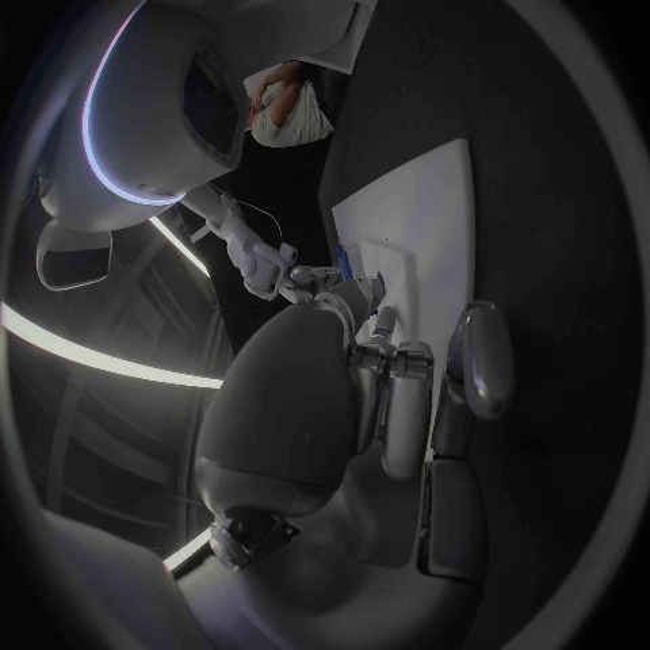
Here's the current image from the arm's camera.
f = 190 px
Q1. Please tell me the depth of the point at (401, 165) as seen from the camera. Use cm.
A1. Somewhere near 8.5cm.

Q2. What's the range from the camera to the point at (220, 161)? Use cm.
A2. About 18.1cm.

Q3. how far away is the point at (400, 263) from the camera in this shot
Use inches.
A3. Somewhere near 4.7in.

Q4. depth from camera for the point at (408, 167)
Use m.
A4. I'd estimate 0.079m.

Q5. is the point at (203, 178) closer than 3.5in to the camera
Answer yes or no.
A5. no

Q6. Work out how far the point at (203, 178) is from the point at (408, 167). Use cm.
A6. The distance is about 26.9cm.

